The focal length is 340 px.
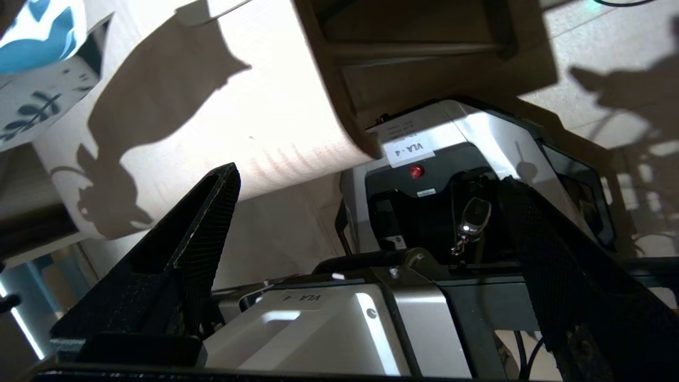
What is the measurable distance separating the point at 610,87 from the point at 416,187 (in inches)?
17.79

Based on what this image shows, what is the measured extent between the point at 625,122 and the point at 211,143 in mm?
853

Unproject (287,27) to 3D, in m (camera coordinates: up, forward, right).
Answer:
(0.091, 0.188, -0.031)

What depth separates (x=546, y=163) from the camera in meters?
0.61

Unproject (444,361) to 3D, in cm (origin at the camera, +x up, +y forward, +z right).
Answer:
(-15.5, 31.3, 9.3)

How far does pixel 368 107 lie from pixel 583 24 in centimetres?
55.3

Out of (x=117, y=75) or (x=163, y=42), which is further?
(x=117, y=75)

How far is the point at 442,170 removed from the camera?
724 millimetres

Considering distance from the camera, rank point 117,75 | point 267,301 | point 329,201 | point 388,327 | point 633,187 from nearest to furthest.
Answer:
point 117,75 < point 388,327 < point 267,301 < point 633,187 < point 329,201

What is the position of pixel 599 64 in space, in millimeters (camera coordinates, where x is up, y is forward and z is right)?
(268, 713, 536)

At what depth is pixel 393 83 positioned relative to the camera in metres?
0.98

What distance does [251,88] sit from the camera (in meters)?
0.21

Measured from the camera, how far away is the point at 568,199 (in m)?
0.61

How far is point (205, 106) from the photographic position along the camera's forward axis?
0.24m

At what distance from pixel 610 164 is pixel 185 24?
89.8 cm

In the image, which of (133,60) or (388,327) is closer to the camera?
(133,60)

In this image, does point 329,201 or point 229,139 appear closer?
point 229,139

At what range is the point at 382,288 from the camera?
363 millimetres

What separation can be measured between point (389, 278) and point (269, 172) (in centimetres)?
19.4

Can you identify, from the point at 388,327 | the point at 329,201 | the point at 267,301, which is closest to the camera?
the point at 388,327

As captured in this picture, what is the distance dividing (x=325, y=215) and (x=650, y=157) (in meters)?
0.87

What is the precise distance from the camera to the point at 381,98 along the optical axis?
101.9 centimetres

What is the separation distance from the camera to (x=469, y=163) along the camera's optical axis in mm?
684
